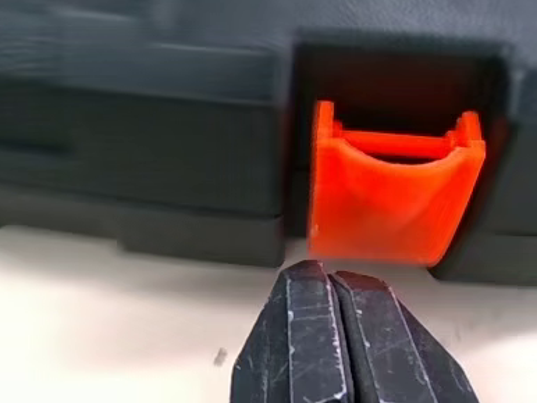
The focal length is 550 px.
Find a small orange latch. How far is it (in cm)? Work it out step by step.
Pixel: (395, 210)
Endpoints: (313, 179), (471, 189)
Size in pixels = √((471 − 313)² + (189 − 179)²) = 158 px
True size ≈ 2.6 cm
Distance = focal length × true size ÷ size in pixels = 550 × 2.6 ÷ 158 = 9.1 cm
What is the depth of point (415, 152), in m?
0.09
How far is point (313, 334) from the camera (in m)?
0.07
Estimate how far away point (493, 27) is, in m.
0.09
